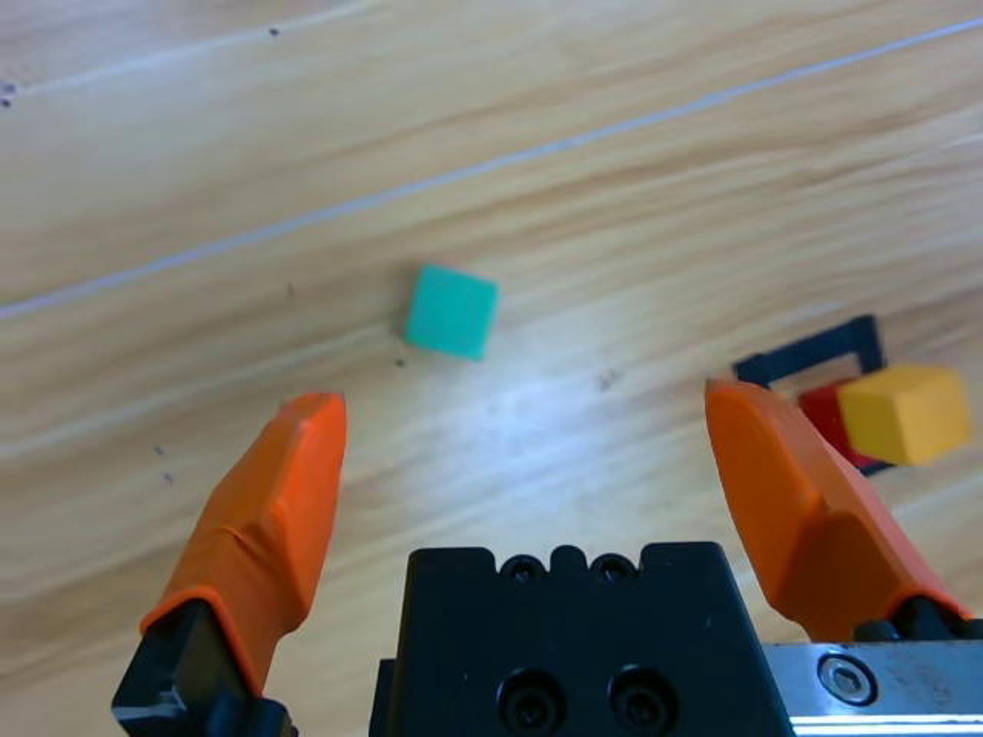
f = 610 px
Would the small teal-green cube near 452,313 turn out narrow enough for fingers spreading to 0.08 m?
Yep
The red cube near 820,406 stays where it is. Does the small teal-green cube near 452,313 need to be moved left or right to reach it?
Right
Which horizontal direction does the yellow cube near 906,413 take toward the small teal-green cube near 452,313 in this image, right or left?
Left
